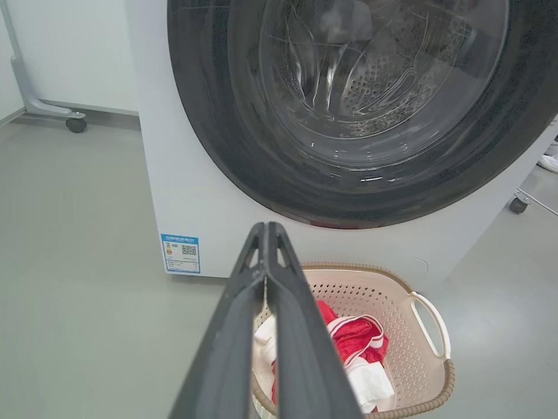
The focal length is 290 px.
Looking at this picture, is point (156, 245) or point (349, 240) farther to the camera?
point (156, 245)

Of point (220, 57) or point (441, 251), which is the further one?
point (441, 251)

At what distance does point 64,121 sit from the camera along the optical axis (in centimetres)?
113.9

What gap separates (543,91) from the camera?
36.9cm

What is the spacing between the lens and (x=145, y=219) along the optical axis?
30.22 inches

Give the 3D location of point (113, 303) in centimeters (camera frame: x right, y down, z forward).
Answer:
(-34.4, 19.6, 55.6)

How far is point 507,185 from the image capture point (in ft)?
1.543

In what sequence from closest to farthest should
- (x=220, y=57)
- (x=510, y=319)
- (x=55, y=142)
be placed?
1. (x=220, y=57)
2. (x=510, y=319)
3. (x=55, y=142)

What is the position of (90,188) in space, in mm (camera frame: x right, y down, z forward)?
(-574, -64, 827)

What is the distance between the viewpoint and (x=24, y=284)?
1.788ft

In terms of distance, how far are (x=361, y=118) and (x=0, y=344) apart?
728mm

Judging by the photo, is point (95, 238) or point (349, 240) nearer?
point (349, 240)

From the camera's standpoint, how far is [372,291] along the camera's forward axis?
1.713 feet

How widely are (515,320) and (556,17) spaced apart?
2.463 ft

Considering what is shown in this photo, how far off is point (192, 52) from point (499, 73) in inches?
15.42

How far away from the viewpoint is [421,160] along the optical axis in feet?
1.470

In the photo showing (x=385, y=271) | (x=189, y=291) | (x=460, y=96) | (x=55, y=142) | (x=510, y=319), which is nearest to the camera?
(x=460, y=96)

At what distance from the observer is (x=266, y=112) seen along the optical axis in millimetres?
391

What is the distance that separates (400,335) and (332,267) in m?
0.167

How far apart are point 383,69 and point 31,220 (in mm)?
866

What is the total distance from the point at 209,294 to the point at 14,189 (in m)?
0.671

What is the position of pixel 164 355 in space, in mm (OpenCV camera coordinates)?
(-210, 271, 494)

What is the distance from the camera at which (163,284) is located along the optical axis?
0.614 metres
